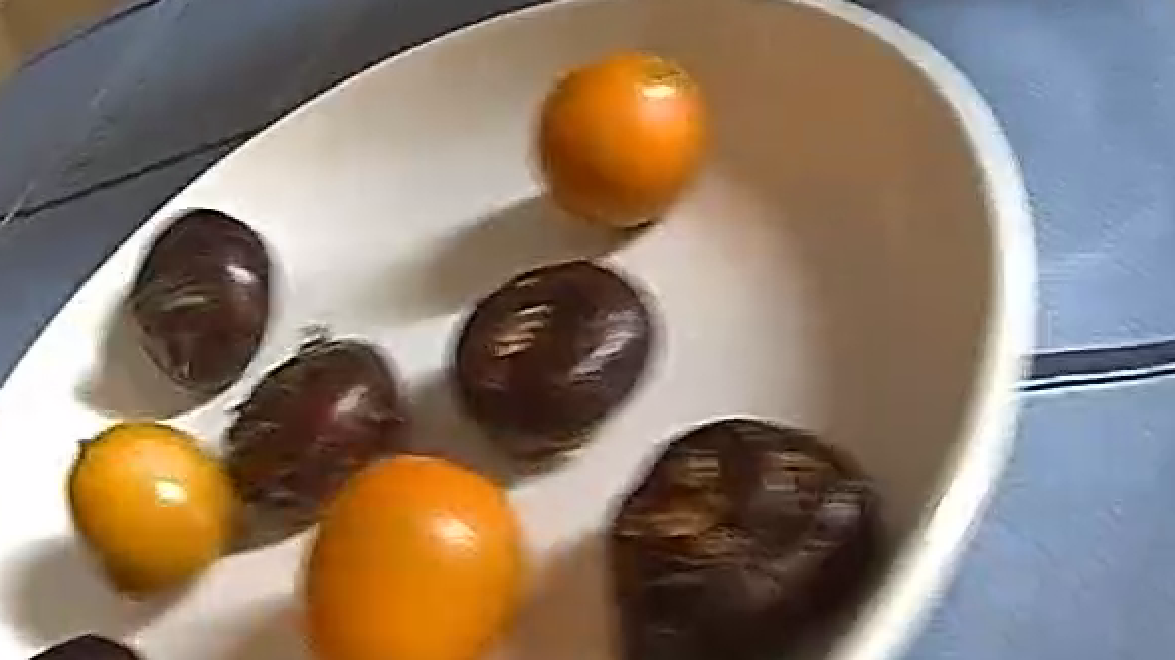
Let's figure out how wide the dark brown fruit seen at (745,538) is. In reality, the dark brown fruit seen at (745,538) is 0.041 m wide.
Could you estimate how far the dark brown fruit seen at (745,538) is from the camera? The dark brown fruit seen at (745,538) sits 0.173 m from the camera.
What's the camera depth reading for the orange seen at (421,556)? The scene depth at the orange seen at (421,556) is 0.190 m.
